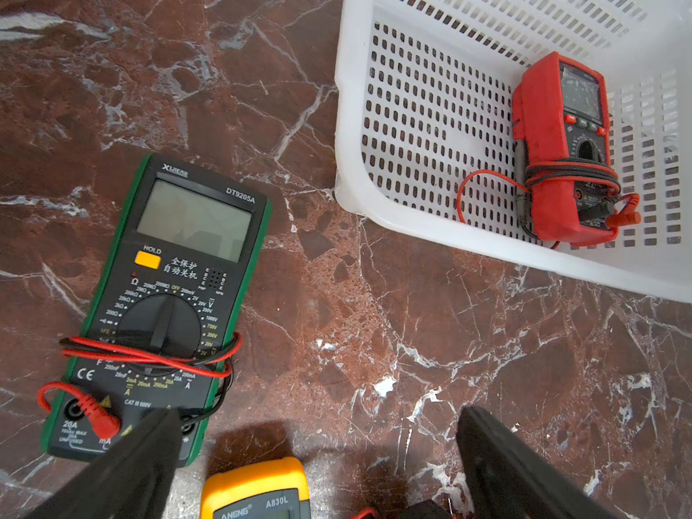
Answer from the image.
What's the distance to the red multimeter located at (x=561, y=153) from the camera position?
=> I'd estimate 29 centimeters.
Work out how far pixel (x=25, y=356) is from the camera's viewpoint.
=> That's 16 centimeters.
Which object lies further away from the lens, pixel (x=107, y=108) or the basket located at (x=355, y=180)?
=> Farther: pixel (x=107, y=108)
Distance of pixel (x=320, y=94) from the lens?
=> 26 centimeters.
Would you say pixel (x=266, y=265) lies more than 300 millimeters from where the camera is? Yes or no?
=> no
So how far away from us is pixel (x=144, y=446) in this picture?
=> Maybe 7 centimeters.
